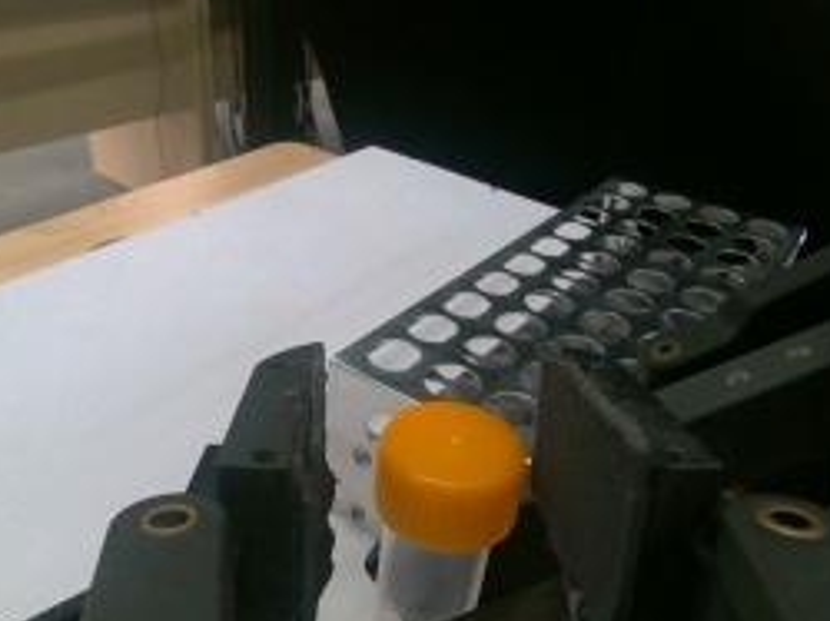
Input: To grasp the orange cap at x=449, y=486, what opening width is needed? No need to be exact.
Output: approx. 0.02m
